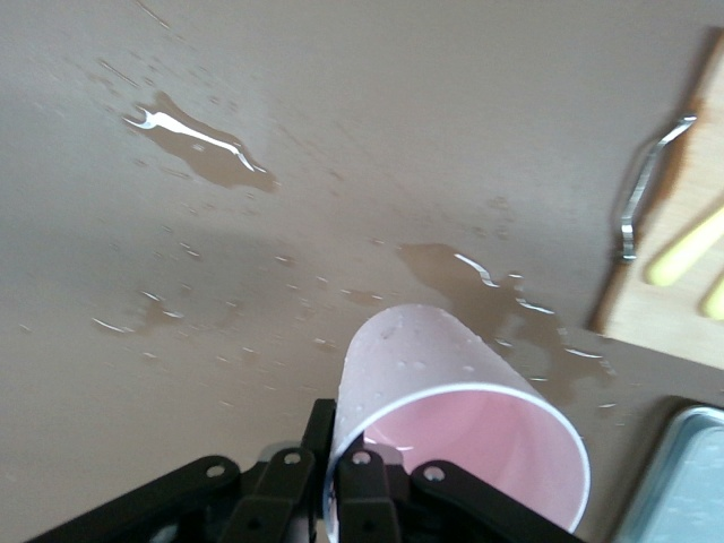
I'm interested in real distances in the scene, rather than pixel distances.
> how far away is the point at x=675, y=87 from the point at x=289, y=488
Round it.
38 cm.
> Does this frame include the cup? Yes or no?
Yes.
